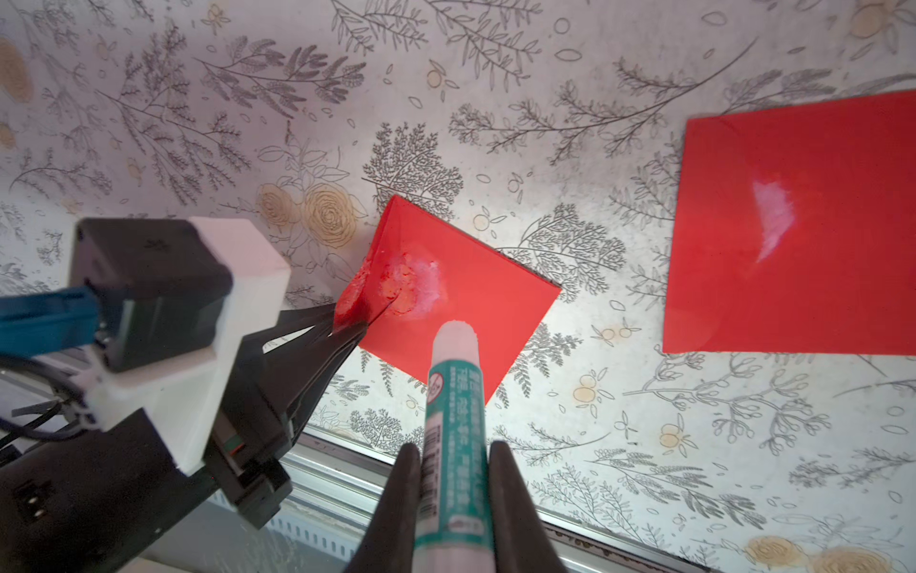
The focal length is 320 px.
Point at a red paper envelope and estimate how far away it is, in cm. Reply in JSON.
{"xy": [793, 275], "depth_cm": 14.9}
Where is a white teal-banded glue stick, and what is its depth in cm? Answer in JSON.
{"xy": [453, 546], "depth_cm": 6.2}
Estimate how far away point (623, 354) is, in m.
0.179
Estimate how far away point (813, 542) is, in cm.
19.4
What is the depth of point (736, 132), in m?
0.135
